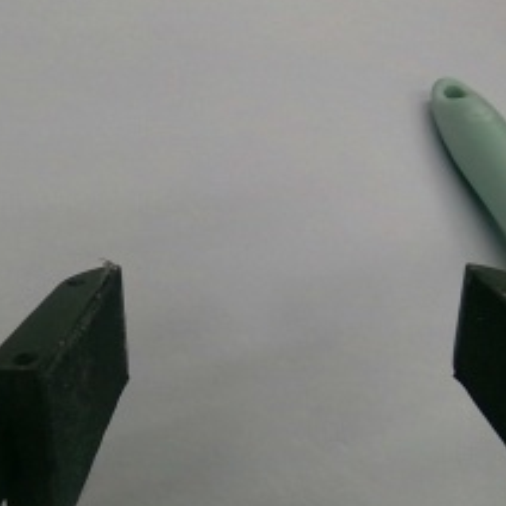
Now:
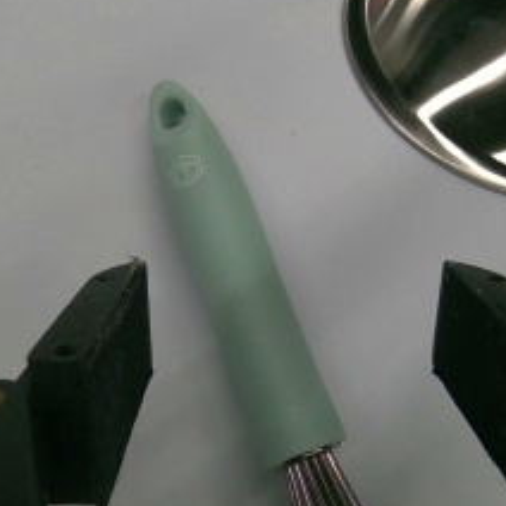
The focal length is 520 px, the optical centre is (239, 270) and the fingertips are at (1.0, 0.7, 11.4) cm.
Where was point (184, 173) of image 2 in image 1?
[474, 118]
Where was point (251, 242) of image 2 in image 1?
out of view
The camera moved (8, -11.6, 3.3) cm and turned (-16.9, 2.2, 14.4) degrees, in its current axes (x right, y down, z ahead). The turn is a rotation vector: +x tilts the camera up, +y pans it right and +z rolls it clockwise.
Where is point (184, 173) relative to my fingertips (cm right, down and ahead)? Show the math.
In image 1: (474, 118)
Lens distortion: small
Without the rotation = (474, 118) rotated by (16.9, -2.2, -14.4) degrees = (414, -128)
Shift in y = -128 - 173 = -301 px
Pixels from centre = -128 - 270 = -398 px
Depth = (focal length * move down - pixels from centre * move ahead) / shift = (520 * (-11.6) - (-398) * 3.3) / (-301) = (-6032 - (-1313.4)) / (-301) = -4718.6 / (-301) = 15.7 cm
Right of the camera = (x - centre x) * depth / focal length = (184 - 239) * 15.7 / 520 = -1.7 cm
Down from the camera = (y - centre y) * depth / focal length = (173 - 270) * 15.7 / 520 = -2.9 cm
Offset = (right, down, depth) - fingertips = (-1.7, -2.9, 15.7) - (1.0, 0.7, 11.4) = (-2.7, -3.6, 4.3) cm
Between the fingers? no
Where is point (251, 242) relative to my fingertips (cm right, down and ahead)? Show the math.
In image 1: out of view, so can't triangulate
Depth by eye ~ 14.7 cm
Right of the camera = (x - centre x) * depth / focal length = (251 - 239) * 14.7 / 520 = 0.3 cm
Down from the camera = (y - centre y) * depth / focal length = (242 - 270) * 14.7 / 520 = -0.8 cm
Offset = (right, down, depth) - fingertips = (0.3, -0.8, 14.7) - (1.0, 0.7, 11.4) = (-0.7, -1.5, 3.3) cm
Between the fingers? no
